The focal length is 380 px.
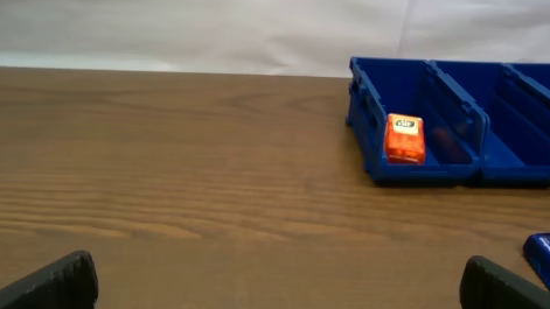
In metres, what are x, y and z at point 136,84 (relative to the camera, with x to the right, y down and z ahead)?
(-0.209, -0.106, 0.563)

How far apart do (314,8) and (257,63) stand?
123 mm

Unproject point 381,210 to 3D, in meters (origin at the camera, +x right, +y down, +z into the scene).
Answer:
(0.101, 0.053, 0.364)

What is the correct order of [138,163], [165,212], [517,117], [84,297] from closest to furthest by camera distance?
[84,297] → [165,212] → [138,163] → [517,117]

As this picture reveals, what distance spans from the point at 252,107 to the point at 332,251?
0.850 ft

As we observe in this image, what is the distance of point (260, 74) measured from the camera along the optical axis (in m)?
0.613

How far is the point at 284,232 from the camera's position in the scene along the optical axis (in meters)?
0.336

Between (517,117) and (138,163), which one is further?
(517,117)

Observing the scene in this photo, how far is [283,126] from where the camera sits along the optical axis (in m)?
0.482

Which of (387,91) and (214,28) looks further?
(214,28)

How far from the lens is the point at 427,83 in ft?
1.491

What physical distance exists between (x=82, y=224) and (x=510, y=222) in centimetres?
39.2

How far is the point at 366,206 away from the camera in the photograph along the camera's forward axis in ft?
1.208

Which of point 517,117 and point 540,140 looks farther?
point 517,117

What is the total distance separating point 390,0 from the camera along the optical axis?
0.543 meters

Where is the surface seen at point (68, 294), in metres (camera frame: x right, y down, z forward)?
(-0.048, 0.033, 0.089)

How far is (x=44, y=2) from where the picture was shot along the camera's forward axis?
1.807ft

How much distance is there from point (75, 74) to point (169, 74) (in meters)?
0.147

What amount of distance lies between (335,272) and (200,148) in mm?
211

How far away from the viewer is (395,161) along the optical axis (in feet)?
1.262

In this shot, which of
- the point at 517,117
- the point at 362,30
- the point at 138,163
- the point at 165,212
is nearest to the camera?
the point at 165,212

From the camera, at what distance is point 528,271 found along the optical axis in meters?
0.312

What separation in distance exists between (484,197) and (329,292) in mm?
205
